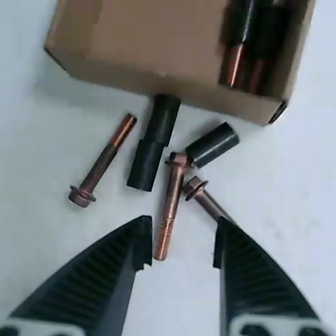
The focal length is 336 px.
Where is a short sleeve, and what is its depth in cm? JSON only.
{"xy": [215, 144], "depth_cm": 21.3}
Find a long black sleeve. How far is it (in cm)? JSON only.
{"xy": [151, 146], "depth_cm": 21.9}
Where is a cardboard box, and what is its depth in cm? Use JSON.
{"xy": [151, 45], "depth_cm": 24.0}
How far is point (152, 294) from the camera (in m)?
0.223
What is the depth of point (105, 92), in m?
0.241
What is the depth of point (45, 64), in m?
0.248
